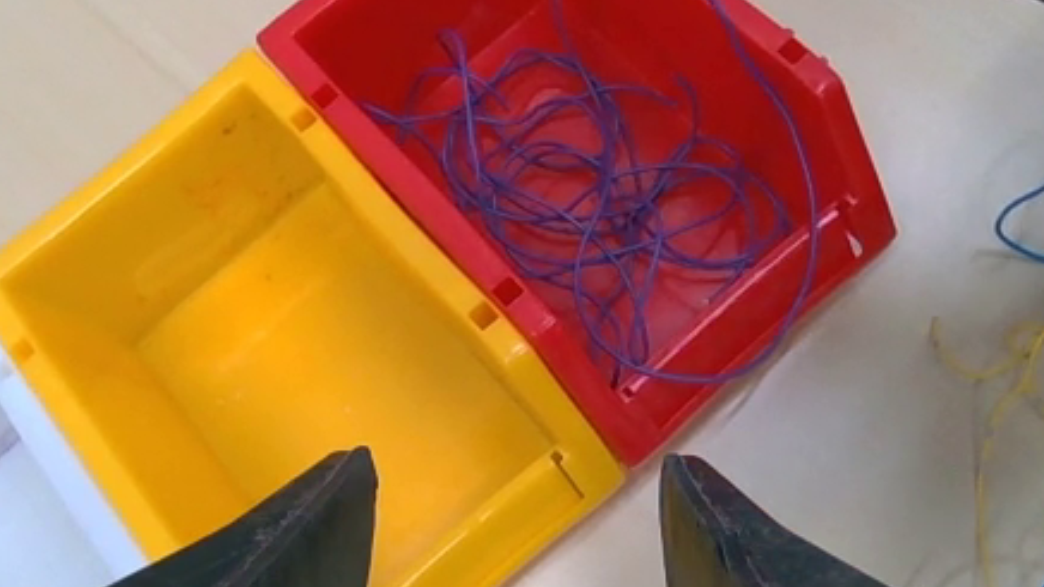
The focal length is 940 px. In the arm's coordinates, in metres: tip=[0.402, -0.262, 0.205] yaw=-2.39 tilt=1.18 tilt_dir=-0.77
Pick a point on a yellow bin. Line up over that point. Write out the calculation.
Yellow bin: at (226, 317)
Going straight down, the gripper lands at: (608, 564)
Error right in the picture: about -0.145 m
Error up in the picture: about 0.096 m
Picture right, in the arm's axes = (cos(yaw), sin(yaw)) = (cos(-2.39), sin(-2.39)) = (-0.731, -0.683)
Picture up, in the arm's axes = (-sin(yaw), cos(yaw)) = (0.683, -0.731)
Move = error right * picture right + error up * picture up = -0.145 * (-0.731, -0.683) + 0.096 * (0.683, -0.731) = (0.172, 0.029) m
Goal = tip + move = (0.402, -0.262) + (0.172, 0.029) = (0.574, -0.233) m
Distance to move = sqrt(0.172^2 + 0.029^2) = 0.174 m
Lined up before the move (within 0.02 m)? 0.174 >= 0.02, so no
